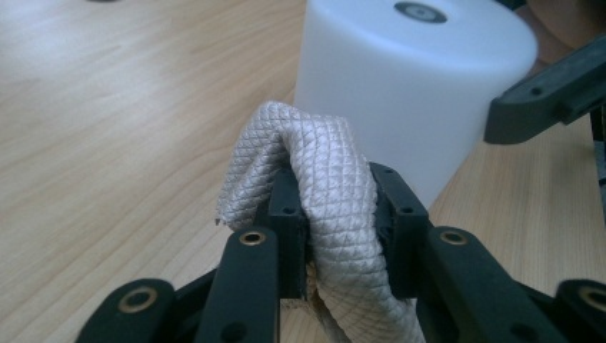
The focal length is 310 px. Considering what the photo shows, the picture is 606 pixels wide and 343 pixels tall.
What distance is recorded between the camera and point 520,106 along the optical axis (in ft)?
0.311

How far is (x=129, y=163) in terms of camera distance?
0.197 metres

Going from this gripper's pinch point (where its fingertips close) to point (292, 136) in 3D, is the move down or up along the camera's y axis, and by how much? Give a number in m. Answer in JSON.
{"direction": "up", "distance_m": 0.017}

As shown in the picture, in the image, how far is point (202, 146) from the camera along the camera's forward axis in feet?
0.706

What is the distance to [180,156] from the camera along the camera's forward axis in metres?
0.207

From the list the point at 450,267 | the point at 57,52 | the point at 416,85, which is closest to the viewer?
the point at 450,267

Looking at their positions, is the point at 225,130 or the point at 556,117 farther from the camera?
the point at 225,130

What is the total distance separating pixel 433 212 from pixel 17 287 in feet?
0.754

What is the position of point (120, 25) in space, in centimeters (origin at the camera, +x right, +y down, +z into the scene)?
(-18.1, -14.6, 30.5)

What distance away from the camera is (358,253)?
2.97 inches

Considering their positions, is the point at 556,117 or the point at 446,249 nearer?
the point at 446,249

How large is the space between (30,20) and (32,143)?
6.78 inches

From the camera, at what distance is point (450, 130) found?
4.18 inches

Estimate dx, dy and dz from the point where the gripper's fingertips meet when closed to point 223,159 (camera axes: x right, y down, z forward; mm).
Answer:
(-64, -16, 97)

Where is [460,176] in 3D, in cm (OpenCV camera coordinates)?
(11.8, 0.4, 23.2)

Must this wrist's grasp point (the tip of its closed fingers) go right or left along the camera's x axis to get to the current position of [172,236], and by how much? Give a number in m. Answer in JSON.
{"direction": "left", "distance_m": 0.082}

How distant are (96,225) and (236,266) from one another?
146mm

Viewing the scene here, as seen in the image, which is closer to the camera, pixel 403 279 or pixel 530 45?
pixel 403 279

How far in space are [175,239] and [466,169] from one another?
0.694 ft

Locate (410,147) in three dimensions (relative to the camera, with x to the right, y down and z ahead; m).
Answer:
(0.037, -0.008, 0.106)

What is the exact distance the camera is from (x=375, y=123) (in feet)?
0.349

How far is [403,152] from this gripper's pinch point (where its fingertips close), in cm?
3.0

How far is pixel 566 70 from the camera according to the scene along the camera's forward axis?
0.307 ft

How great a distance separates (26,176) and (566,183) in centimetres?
37.7

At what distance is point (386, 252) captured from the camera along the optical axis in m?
0.078

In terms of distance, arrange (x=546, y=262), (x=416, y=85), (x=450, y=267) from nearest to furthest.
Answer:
(x=450, y=267), (x=416, y=85), (x=546, y=262)

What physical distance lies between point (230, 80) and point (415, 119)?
203mm
